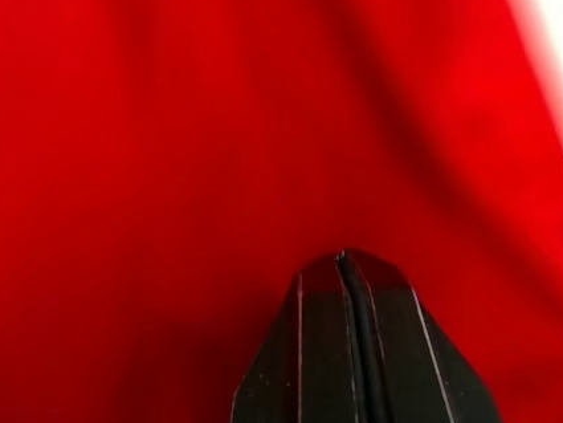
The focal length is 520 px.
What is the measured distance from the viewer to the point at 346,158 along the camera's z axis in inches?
4.01

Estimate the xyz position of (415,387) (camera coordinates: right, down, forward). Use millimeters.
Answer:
(15, 20, 59)

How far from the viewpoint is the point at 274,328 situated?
7.1 centimetres

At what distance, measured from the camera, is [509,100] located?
10.3cm

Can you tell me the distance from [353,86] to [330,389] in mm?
65

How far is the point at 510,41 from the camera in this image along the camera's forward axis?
108mm

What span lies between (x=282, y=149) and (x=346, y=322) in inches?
1.76

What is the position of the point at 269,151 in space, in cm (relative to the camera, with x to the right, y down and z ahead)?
(-0.2, -1.2, 10.2)

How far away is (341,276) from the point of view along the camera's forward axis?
0.254 feet

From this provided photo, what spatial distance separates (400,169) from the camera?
100 millimetres

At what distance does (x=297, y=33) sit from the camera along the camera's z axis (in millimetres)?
109

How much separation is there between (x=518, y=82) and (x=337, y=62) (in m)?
0.038

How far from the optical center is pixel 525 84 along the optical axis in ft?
0.344

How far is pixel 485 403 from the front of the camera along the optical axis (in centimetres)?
5.9

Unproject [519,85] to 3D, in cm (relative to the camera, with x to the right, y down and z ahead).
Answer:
(5.0, -2.6, 10.5)
